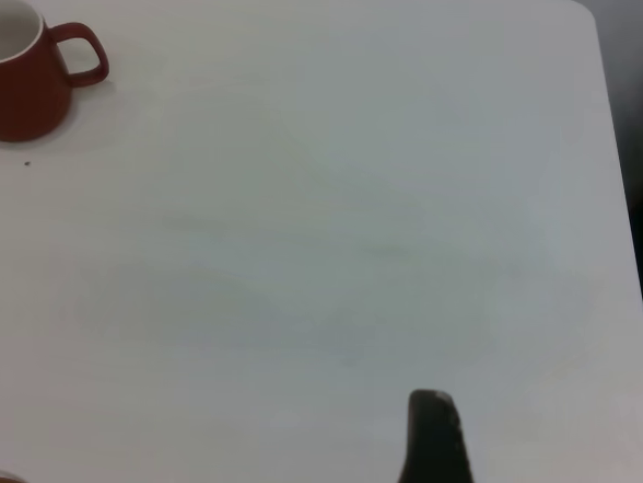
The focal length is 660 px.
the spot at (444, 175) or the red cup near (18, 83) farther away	spot at (444, 175)
